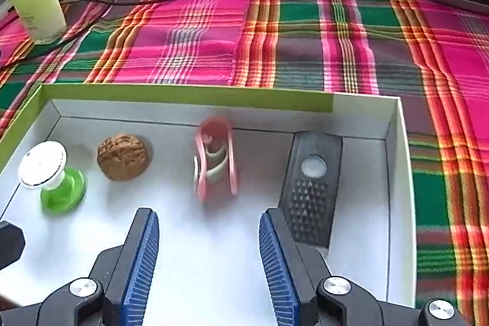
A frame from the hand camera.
- State whether the pink clip at (215, 134) lies to the right or left of the walnut at (122, 158) as seen in the image.
[A] right [B] left
- A
- Is the walnut at (122, 158) less than 2 inches wide from edge to edge?
[A] Yes [B] No
- A
